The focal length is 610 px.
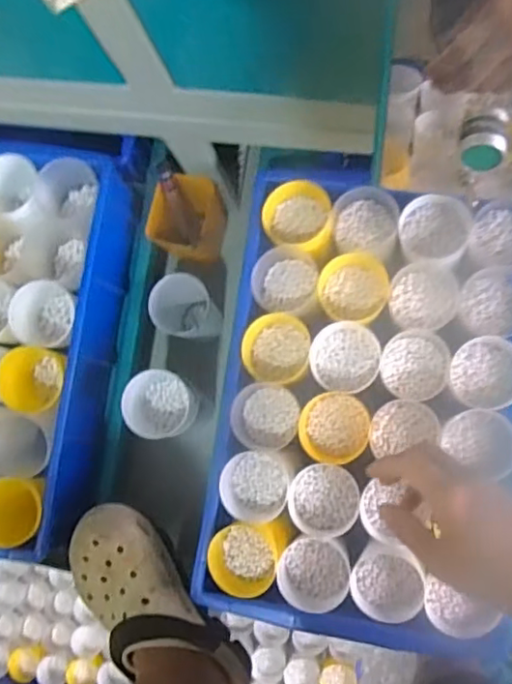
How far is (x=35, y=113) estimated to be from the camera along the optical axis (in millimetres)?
596

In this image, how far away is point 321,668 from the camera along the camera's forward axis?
1010 millimetres

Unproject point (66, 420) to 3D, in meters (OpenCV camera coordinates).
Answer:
(-0.180, 0.075, 0.584)

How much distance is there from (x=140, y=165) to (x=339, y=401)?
0.347 m

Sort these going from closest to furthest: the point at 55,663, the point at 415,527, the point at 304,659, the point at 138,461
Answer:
the point at 415,527, the point at 138,461, the point at 304,659, the point at 55,663

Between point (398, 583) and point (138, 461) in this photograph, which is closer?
point (398, 583)

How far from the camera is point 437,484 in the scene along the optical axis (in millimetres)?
391

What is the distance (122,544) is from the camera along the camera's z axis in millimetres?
563

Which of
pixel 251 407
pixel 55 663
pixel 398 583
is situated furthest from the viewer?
pixel 55 663

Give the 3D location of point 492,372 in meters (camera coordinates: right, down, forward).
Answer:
(0.210, 0.028, 0.536)

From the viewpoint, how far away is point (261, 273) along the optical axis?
579 millimetres

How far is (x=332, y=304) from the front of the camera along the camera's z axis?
1.899 ft

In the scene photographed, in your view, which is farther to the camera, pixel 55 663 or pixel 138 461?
pixel 55 663

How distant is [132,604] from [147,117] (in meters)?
0.451

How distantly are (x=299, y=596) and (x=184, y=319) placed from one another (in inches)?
12.58

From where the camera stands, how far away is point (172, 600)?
1.831ft

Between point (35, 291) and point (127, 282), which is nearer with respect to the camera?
point (35, 291)

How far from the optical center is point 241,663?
0.595 meters

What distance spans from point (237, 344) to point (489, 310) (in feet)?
0.750

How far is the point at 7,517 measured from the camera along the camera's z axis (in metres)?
0.582

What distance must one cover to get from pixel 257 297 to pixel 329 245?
0.274 ft

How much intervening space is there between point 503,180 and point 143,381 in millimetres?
369

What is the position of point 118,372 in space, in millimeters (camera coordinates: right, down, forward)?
(-150, 34, 670)
